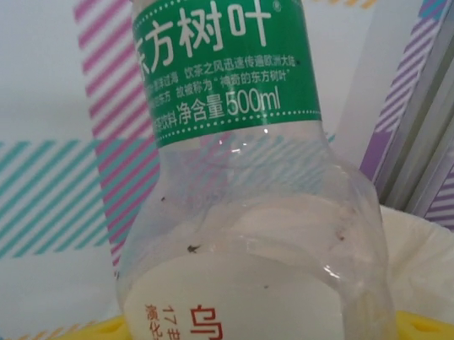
Which way should the white liner at 453,262 slide to reach the farther side edge of the photo, left or right? left
Measuring horizontal pixel position from the image's left edge, is the white liner at 453,262 nearer to that edge than the green-labelled bottle at 243,212? no
